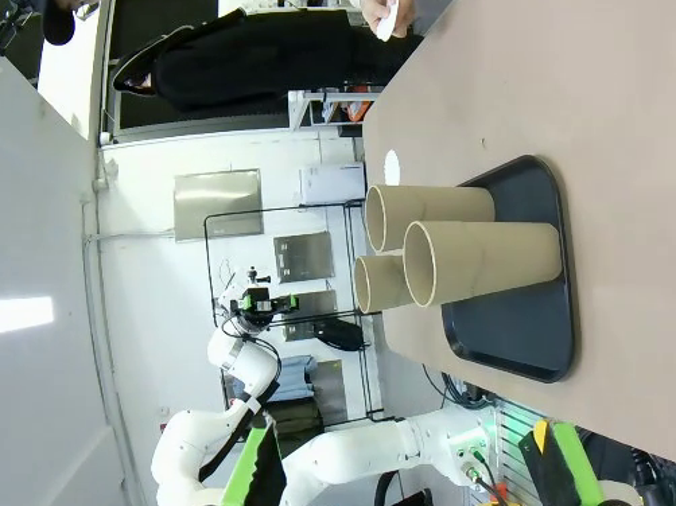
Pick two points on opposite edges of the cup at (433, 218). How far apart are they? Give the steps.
Actual span ≈ 17.0 cm
Opposite edges: (365, 218), (493, 218)
Span in pixels = 493 − 365 = 128 px
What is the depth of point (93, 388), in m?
3.401
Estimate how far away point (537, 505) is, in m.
0.881
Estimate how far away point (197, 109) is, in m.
2.344
